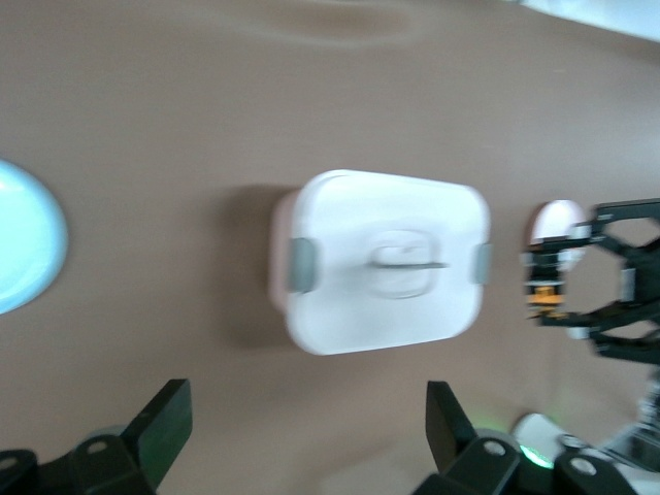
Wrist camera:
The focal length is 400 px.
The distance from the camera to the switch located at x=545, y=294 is 38.3 centimeters.
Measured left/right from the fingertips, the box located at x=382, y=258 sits 7.5 centimeters right.
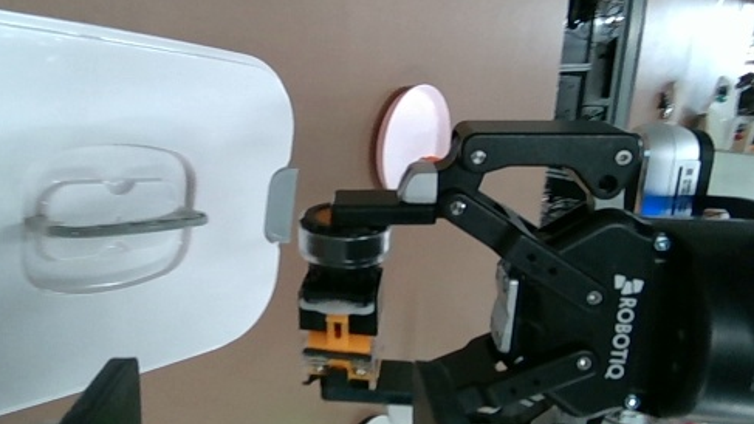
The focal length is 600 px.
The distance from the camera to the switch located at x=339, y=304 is 20.7 centimeters.
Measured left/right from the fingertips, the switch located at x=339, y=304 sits 1.9 centimeters right.
